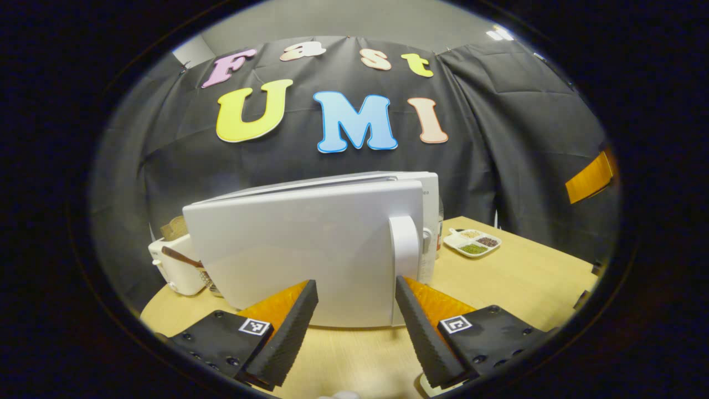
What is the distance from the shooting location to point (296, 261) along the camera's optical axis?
17.5cm

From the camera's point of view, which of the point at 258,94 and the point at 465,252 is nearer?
the point at 465,252

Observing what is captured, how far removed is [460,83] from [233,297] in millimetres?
1604

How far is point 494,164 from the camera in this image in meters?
0.787

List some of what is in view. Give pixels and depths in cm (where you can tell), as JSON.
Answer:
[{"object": "small white appliance", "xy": [171, 266]}, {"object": "door", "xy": [299, 243], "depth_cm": 16.8}]

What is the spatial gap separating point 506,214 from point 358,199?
3.504ft

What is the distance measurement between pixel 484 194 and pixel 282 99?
119.2 cm

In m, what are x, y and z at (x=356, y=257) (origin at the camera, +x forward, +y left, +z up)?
(0.168, -0.003, -0.062)

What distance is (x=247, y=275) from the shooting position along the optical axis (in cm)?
18.9

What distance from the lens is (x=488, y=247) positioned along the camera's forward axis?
41.1cm

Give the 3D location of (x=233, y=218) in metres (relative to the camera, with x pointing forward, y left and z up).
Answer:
(0.166, 0.137, -0.020)

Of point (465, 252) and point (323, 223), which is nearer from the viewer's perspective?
point (323, 223)

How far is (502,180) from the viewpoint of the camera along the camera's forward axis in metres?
0.749

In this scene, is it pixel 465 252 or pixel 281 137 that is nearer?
pixel 465 252

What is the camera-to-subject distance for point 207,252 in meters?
0.186

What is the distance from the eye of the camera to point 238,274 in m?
0.191

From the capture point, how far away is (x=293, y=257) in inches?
6.84

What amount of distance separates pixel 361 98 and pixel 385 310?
87.6 centimetres
